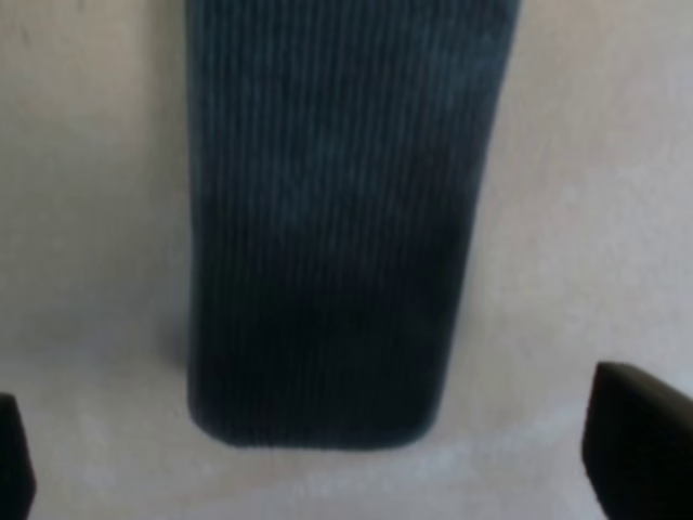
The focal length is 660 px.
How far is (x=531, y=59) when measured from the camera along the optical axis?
140 millimetres

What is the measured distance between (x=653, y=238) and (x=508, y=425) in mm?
60

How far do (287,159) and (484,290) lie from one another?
0.211ft

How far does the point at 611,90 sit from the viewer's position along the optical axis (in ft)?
0.470

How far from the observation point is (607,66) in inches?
5.57

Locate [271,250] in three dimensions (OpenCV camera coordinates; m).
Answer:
(-0.016, -0.004, 0.127)

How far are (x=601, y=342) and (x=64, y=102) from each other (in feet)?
0.447

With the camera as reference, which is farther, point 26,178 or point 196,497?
point 196,497

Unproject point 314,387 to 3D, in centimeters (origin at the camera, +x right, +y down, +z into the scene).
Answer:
(-0.8, 2.4, 13.9)

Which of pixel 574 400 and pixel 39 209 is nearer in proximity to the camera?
pixel 39 209

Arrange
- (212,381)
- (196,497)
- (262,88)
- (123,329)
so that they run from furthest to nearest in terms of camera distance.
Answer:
(196,497) → (123,329) → (212,381) → (262,88)

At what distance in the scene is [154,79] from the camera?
139mm

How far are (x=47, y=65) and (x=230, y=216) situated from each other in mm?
52

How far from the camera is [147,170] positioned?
0.146 meters

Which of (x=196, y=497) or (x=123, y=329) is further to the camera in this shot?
(x=196, y=497)

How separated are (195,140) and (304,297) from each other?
0.118ft

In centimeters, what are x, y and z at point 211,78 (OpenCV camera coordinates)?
(-2.4, -3.4, 11.6)

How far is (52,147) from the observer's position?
0.470 ft

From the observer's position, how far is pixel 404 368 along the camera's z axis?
5.46 inches

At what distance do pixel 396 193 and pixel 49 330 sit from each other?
93 mm

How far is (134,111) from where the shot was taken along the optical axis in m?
0.141

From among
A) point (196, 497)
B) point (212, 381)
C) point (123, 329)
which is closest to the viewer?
point (212, 381)

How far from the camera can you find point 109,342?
0.162 m
